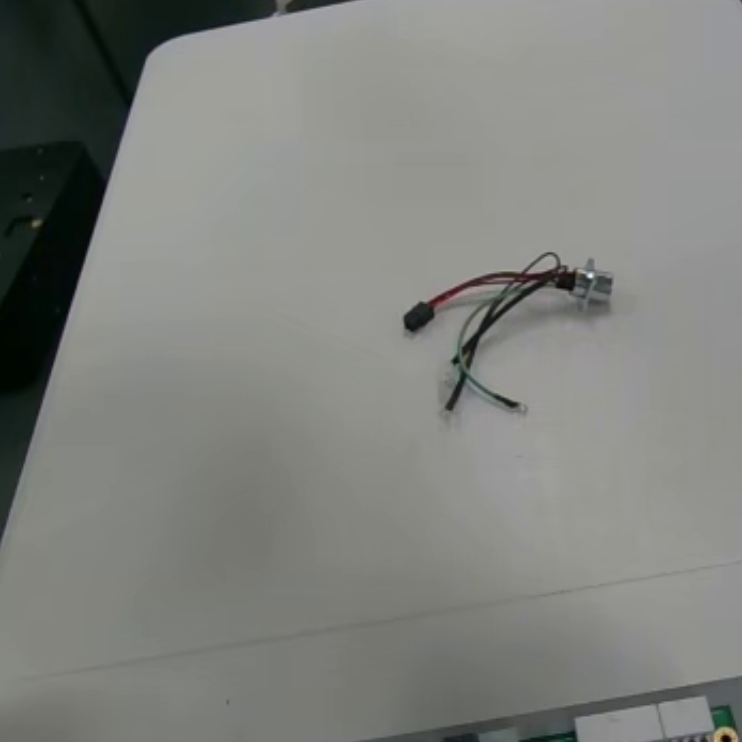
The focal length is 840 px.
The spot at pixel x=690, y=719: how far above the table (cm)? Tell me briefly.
Measured up from the table, the spot at pixel x=690, y=719 is at 15.8 centimeters.
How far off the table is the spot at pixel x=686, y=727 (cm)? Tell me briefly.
Relative to the table, the height of the spot at pixel x=686, y=727 is 15.8 centimeters.
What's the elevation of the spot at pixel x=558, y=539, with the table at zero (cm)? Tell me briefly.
The spot at pixel x=558, y=539 is 0.0 centimeters above the table.
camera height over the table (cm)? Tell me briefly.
The lens's height over the table is 47.4 centimeters.
